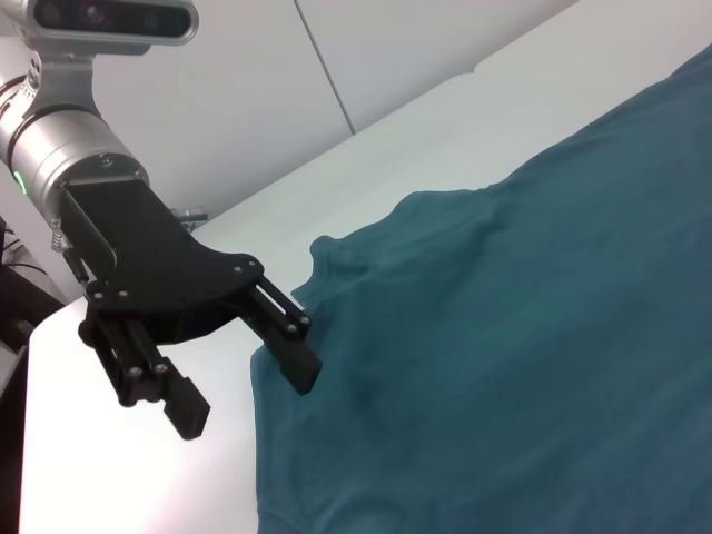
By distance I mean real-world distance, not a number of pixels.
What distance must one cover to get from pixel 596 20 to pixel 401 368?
54.9 cm

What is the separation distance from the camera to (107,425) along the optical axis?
520 millimetres

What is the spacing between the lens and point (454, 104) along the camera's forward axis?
0.753 meters

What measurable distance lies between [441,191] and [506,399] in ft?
0.856

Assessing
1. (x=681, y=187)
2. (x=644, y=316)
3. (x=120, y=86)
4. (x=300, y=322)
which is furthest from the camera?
(x=120, y=86)

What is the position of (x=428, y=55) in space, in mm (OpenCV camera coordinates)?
(80, -261, 824)

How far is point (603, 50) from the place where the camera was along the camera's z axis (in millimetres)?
700

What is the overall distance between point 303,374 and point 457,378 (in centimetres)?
12.8

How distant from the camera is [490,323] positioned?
42.2 centimetres

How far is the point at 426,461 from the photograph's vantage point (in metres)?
0.357

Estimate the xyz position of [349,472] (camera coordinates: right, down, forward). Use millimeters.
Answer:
(-7, 111, 371)

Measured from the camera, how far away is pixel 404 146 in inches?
28.40

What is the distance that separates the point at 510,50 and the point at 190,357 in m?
0.533

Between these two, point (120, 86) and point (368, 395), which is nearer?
point (368, 395)

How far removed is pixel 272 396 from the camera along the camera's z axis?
0.452 metres

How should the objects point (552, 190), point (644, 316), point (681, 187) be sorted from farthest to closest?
point (552, 190)
point (681, 187)
point (644, 316)

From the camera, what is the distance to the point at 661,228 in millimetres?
431

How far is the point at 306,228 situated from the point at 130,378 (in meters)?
0.403

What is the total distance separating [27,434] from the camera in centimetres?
55.7

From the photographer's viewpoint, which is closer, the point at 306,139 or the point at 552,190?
the point at 552,190

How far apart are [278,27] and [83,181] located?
47.0 centimetres

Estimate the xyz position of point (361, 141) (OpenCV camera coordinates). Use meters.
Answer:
(-0.002, -0.149, 0.786)
